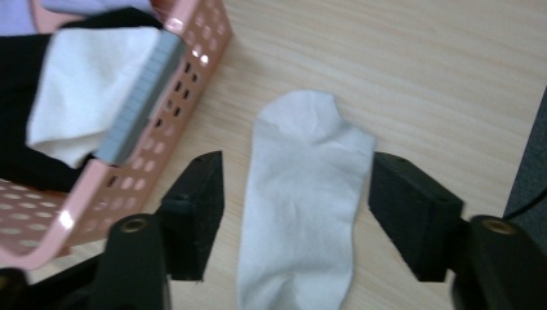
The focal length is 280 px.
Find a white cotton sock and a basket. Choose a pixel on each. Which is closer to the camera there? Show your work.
White cotton sock: at (312, 151), depth ≈ 21.5 cm
Basket: at (59, 222), depth ≈ 14.0 cm
Depths: 14.0 < 21.5
Answer: basket
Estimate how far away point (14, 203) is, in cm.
18.8
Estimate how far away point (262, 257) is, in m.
0.205
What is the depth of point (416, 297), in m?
0.189
